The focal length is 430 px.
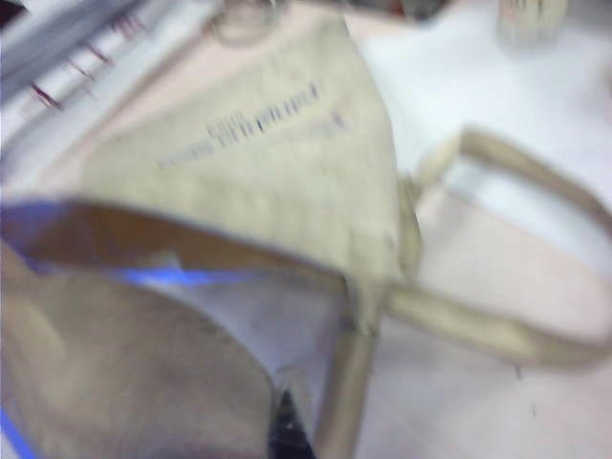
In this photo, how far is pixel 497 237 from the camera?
0.34 meters

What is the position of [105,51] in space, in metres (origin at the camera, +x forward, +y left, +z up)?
(0.594, 0.280, 0.240)

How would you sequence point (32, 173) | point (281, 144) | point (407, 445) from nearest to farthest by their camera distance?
1. point (407, 445)
2. point (281, 144)
3. point (32, 173)

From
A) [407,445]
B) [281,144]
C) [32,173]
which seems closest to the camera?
[407,445]

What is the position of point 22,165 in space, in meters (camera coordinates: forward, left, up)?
(0.538, 0.356, 0.077)

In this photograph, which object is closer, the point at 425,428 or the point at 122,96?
the point at 425,428

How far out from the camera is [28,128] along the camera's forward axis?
556mm

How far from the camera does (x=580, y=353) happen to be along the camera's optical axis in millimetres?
282

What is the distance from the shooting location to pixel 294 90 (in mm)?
448

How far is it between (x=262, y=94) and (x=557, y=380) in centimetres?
36.4

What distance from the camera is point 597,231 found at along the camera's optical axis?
32.6 centimetres

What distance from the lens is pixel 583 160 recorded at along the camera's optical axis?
36.1cm

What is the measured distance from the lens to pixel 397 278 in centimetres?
31.1

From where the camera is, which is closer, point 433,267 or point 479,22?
point 433,267

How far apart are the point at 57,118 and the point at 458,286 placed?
52.8 centimetres

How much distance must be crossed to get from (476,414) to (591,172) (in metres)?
0.22

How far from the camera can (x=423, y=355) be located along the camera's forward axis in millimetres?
309

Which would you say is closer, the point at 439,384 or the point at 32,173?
the point at 439,384

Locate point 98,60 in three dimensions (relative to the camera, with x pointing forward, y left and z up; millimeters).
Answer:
(587, 287, 225)

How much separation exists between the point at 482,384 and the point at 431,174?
0.16m

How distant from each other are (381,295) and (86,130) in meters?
0.44

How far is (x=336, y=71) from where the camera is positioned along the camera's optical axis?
449 mm

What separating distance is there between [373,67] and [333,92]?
0.09 meters
